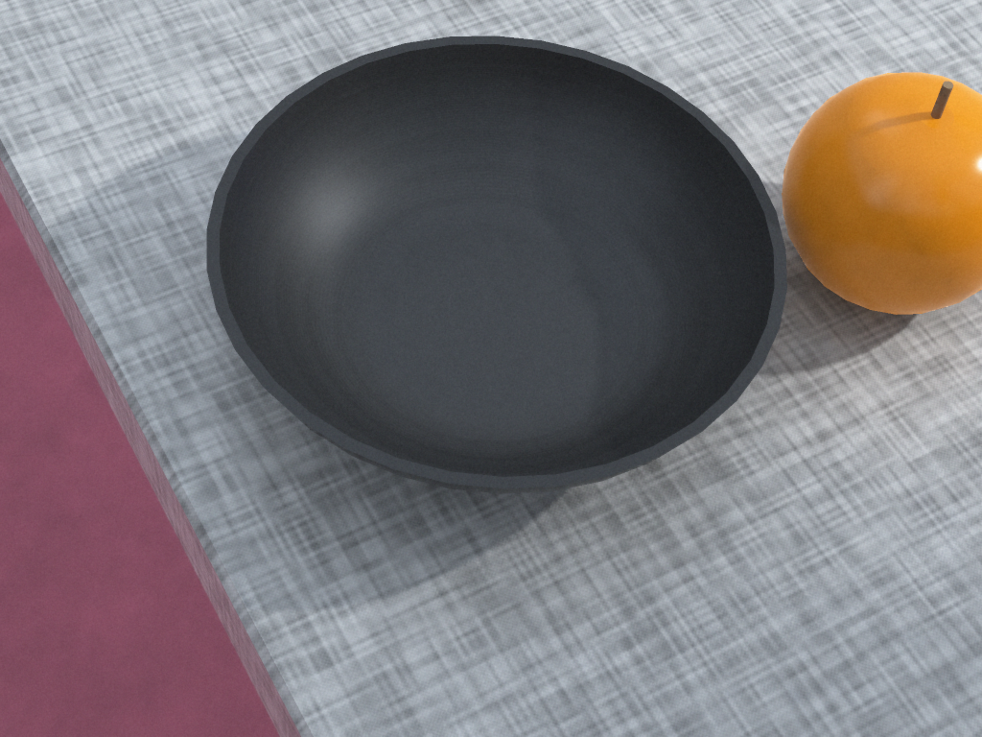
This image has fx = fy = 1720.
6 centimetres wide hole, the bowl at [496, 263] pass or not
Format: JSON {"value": false}
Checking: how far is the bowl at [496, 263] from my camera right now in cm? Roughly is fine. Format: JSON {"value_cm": 44}
